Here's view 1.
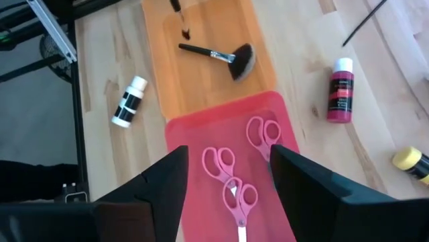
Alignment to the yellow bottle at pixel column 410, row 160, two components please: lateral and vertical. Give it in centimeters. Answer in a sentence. Move 25.3 cm to the right and 9.7 cm down.
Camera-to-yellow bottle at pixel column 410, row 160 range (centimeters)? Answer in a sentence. That's 29.0 cm.
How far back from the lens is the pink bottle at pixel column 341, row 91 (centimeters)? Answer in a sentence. The depth is 32.5 cm.
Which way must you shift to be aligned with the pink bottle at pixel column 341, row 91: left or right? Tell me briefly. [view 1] My answer: right.
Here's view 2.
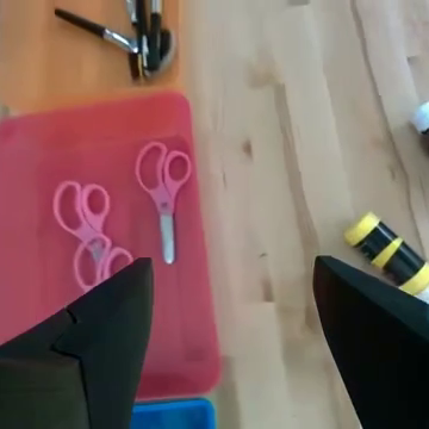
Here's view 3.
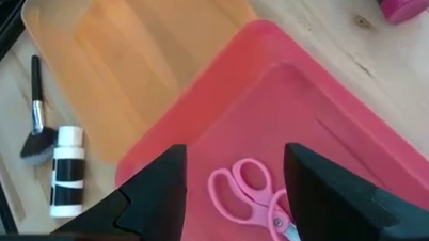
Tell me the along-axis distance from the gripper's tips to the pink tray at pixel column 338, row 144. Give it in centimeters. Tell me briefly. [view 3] Roughly 15.2 cm.
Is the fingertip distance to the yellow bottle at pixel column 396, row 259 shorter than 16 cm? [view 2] no
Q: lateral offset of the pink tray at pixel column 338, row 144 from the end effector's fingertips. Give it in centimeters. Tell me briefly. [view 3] Should be 9.2 cm to the right.
